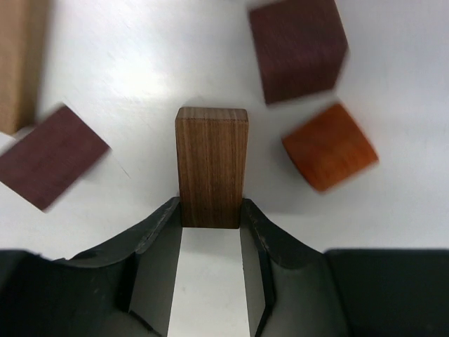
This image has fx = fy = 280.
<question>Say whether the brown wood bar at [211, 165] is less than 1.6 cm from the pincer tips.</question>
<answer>No.</answer>
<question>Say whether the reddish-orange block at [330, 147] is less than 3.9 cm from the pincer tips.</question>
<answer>No.</answer>
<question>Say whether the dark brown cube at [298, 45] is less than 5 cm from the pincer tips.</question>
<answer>No.</answer>
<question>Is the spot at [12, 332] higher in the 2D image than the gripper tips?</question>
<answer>No.</answer>
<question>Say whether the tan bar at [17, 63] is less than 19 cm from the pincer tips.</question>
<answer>Yes.</answer>
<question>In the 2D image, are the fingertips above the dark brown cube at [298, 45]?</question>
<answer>No.</answer>
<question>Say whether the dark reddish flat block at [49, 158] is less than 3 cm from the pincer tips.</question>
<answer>No.</answer>
